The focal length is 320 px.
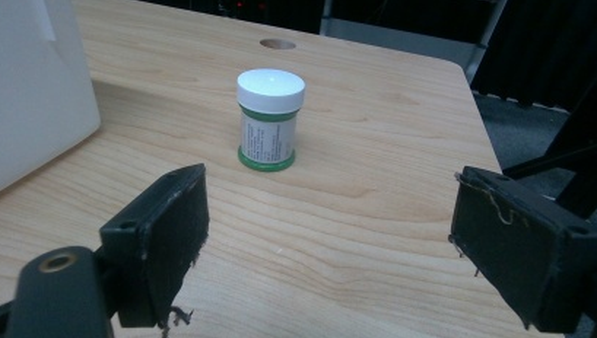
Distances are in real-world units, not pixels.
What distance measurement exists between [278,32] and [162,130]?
32.0 cm

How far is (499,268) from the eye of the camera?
78 mm

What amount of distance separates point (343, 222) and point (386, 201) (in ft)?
0.117

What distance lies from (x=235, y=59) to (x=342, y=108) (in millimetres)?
155

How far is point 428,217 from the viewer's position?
0.620 feet

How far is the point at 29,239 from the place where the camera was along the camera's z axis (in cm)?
14.6

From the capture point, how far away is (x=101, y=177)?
0.605 ft

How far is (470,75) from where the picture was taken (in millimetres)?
1091

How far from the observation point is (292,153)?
216 mm

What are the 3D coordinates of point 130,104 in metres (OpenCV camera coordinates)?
(-0.136, -0.053, 0.256)

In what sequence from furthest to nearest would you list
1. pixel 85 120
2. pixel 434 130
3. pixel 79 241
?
pixel 434 130, pixel 85 120, pixel 79 241

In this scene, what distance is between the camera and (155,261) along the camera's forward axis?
2.61 inches

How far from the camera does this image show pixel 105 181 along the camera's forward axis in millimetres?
182

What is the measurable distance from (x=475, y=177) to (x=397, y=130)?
7.62 inches

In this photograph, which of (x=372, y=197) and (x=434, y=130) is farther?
(x=434, y=130)

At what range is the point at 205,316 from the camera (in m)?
0.126

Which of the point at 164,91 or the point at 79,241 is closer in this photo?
the point at 79,241

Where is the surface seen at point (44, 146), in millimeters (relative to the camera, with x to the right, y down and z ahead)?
(-145, -13, 180)

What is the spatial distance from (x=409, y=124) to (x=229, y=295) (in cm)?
21.9

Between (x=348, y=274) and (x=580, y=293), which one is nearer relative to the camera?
(x=580, y=293)

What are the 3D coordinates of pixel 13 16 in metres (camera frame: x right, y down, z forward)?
(-0.134, -0.072, 0.148)

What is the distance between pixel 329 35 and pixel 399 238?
3.512 feet

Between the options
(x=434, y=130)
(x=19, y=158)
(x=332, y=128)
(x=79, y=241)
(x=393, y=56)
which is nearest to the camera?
(x=79, y=241)
